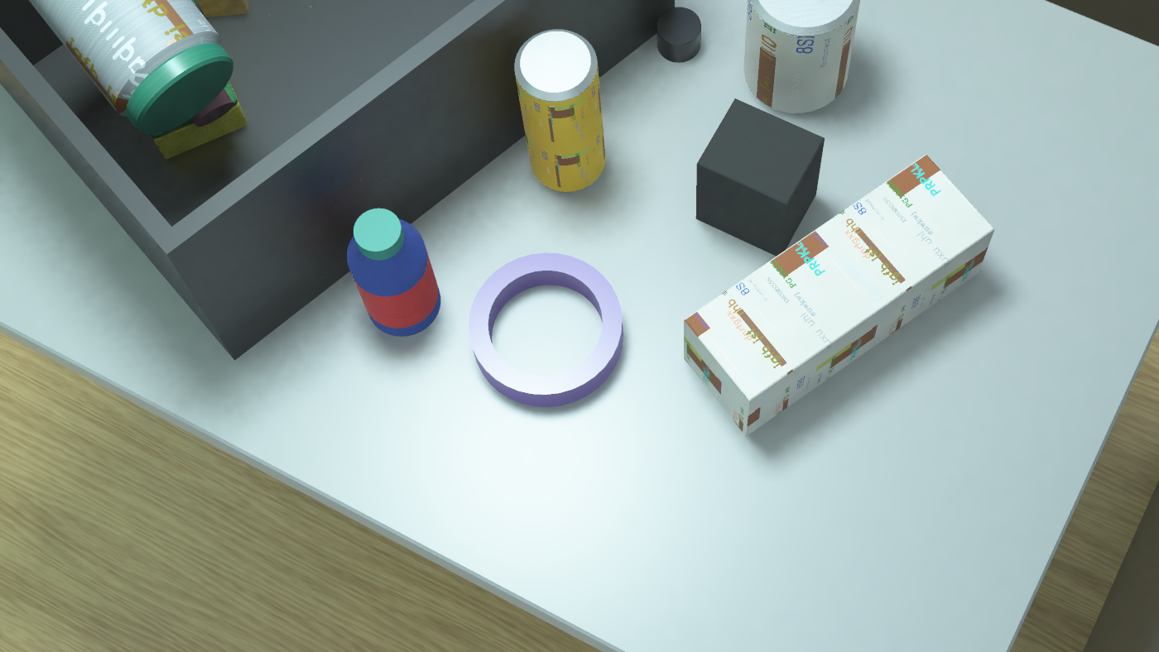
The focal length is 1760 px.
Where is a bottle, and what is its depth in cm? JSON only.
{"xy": [393, 273], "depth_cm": 111.4}
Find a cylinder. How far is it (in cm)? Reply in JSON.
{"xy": [679, 34], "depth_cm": 124.5}
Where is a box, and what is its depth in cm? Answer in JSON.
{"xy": [835, 294], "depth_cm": 111.3}
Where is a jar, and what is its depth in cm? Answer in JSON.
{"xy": [144, 55], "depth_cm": 109.7}
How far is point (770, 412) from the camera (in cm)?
114.1
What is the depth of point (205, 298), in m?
1.10
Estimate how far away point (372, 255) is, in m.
1.10
